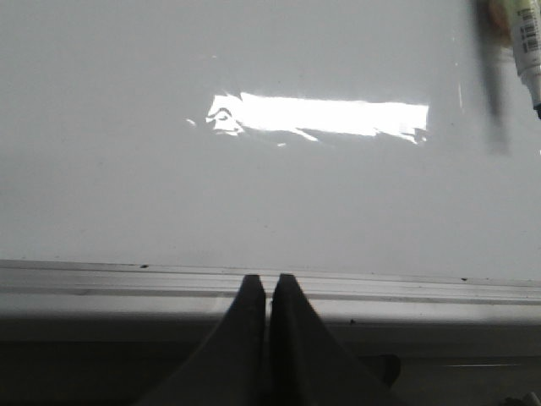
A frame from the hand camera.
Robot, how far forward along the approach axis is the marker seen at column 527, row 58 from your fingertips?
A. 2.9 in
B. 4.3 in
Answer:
B
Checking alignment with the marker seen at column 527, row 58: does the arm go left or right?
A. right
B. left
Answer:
A
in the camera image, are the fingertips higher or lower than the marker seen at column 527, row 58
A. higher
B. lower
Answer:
B
